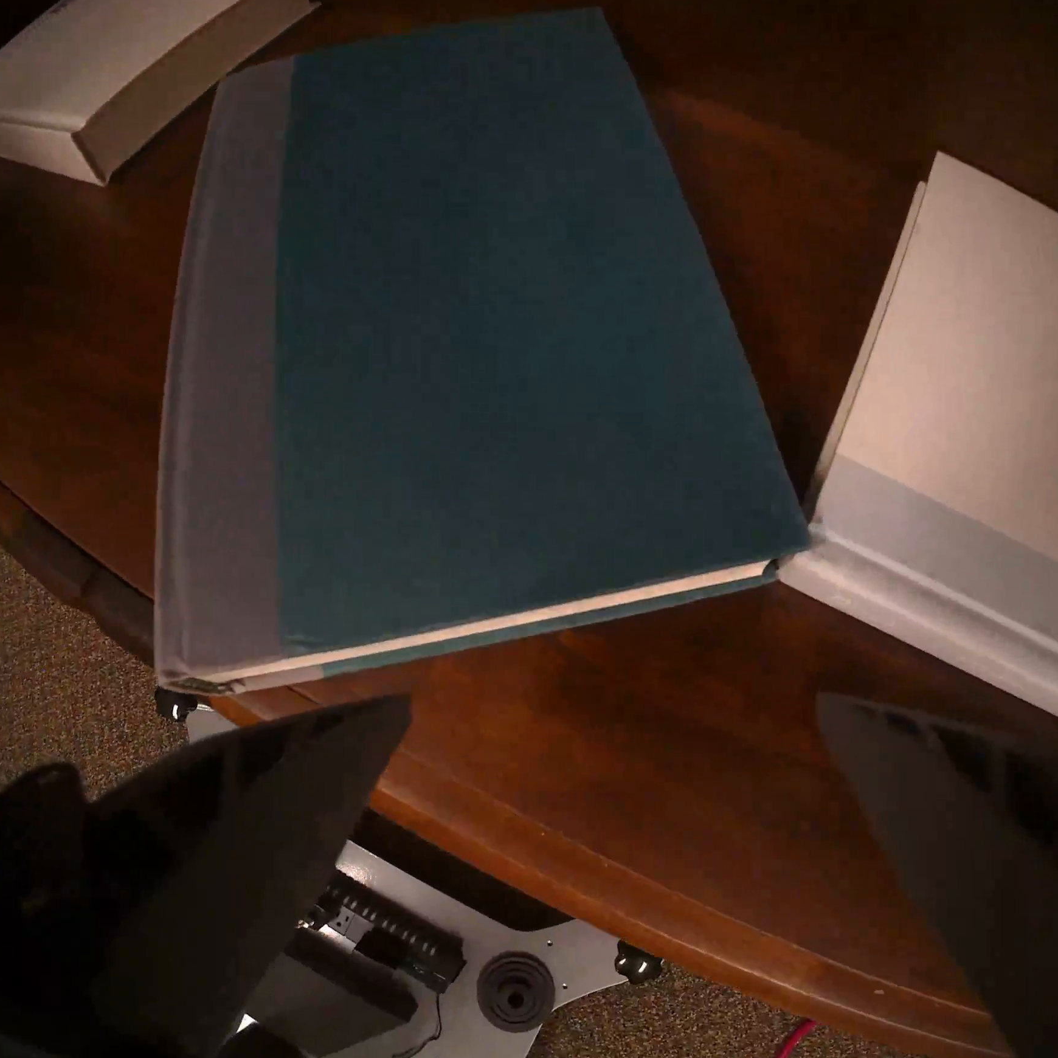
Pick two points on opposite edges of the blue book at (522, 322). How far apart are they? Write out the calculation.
Actual size ≈ 15.7 cm
Endpoints: (166, 394), (716, 283)
Size in the image = √((716 − 166)² + (394 − 283)²) = 561 px
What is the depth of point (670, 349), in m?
0.157
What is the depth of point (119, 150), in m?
0.210
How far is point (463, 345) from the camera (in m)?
0.155
